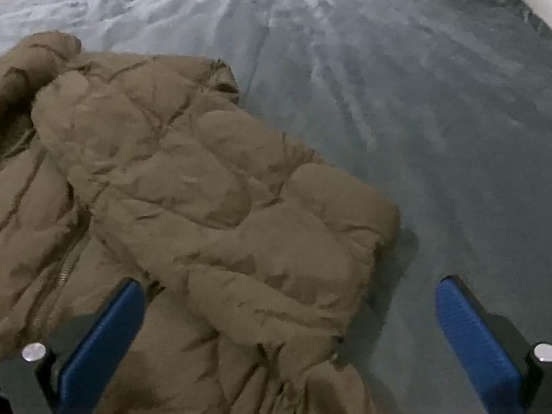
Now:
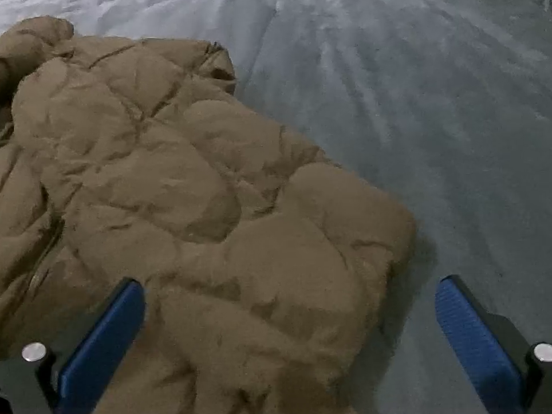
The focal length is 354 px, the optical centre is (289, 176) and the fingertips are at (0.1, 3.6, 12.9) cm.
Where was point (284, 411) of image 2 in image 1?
[295, 364]
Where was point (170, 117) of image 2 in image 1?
[185, 124]
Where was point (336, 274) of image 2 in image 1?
[333, 253]
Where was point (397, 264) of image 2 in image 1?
[384, 247]
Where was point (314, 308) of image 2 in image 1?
[316, 279]
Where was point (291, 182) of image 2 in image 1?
[293, 179]
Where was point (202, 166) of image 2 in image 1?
[216, 166]
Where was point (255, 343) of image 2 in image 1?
[269, 308]
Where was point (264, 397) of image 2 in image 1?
[279, 350]
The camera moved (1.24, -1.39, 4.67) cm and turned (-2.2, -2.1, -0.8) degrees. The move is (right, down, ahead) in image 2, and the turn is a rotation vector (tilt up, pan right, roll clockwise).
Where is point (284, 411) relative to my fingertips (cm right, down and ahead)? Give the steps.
Match in image 1: (295, 364)
Lens distortion: too large to triangulate
Depth ~ 15.8 cm
Right of the camera ~ -0.3 cm
Down from the camera ~ 12.5 cm
Offset = (right, down, depth) - fingertips = (-0.3, 12.5, 15.8) - (0.1, 3.6, 12.9) = (-0.4, 8.9, 2.9) cm
Is that point where the fingertips would close? no
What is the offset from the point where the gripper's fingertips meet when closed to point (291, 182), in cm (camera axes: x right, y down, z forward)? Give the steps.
Match in image 1: (293, 179)
Lens distortion: too large to triangulate
Depth ~ 25.5 cm
Right of the camera = (x - centre x) * depth / focal length = (291 - 289) * 25.5 / 354 = 0.1 cm
Down from the camera = (y - centre y) * depth / focal length = (182 - 176) * 25.5 / 354 = 0.4 cm
Offset = (right, down, depth) - fingertips = (0.1, 0.4, 25.5) - (0.1, 3.6, 12.9) = (0.0, -3.2, 12.6) cm
Is that point where the fingertips would close? no
